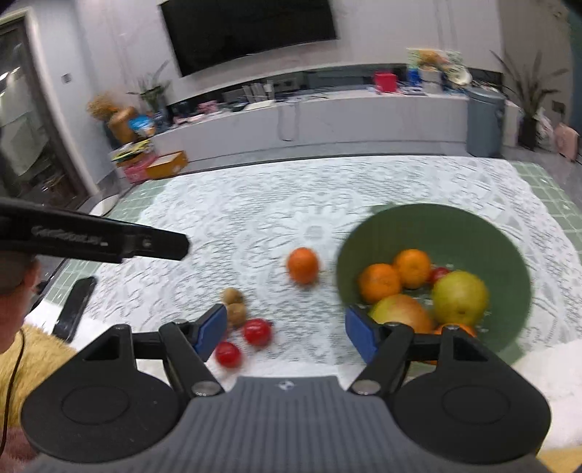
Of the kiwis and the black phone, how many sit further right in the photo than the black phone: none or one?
one

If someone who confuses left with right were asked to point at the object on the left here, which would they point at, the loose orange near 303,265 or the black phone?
the loose orange

